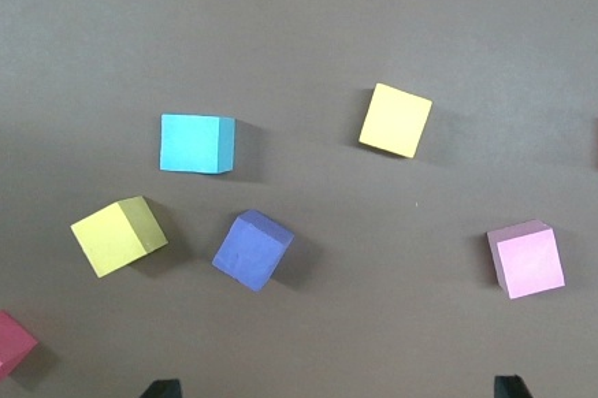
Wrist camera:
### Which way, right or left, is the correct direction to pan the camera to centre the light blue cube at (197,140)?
Left.

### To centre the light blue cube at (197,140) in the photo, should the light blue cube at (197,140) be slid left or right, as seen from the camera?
Right.

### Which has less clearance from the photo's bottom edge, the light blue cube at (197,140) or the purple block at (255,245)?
The purple block.

